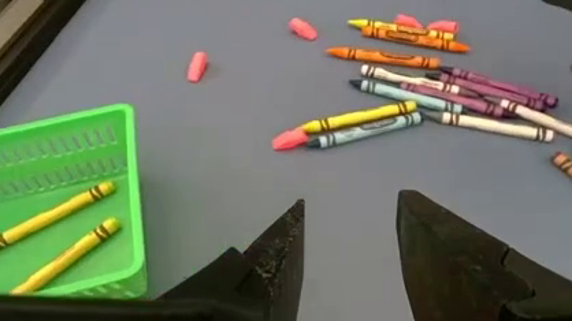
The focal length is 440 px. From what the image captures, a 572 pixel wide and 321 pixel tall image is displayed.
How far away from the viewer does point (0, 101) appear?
354 millimetres

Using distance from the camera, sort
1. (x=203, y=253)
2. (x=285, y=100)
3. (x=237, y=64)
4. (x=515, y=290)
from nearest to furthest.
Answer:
(x=515, y=290)
(x=203, y=253)
(x=285, y=100)
(x=237, y=64)

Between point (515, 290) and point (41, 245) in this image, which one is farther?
point (41, 245)

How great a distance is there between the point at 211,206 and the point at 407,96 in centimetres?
16.6

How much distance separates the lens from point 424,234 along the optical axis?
0.085 metres

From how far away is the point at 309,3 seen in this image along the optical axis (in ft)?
1.360

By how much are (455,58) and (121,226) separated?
0.942ft

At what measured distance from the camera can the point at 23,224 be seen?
0.914ft

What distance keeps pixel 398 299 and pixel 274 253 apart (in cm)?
20.3

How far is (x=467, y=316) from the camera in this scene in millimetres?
69

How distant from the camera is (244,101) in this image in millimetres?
346

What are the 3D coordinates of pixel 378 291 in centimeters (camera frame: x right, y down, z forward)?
(5.3, 7.5, 25.6)

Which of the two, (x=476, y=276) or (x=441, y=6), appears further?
(x=441, y=6)

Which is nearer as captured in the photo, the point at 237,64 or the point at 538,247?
the point at 538,247

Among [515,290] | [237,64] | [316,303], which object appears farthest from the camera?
[237,64]

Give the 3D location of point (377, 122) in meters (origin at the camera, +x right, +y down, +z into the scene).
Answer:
(0.067, -0.028, 0.323)

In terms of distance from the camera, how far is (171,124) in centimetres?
33.5

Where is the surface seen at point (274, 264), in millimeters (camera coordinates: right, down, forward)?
(-2, 16, 69)

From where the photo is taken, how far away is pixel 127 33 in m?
0.401

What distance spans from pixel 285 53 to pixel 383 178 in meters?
0.144

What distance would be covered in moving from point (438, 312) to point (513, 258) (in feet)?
0.058

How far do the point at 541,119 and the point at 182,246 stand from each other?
0.868 feet

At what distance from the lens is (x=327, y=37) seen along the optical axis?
38.5 centimetres
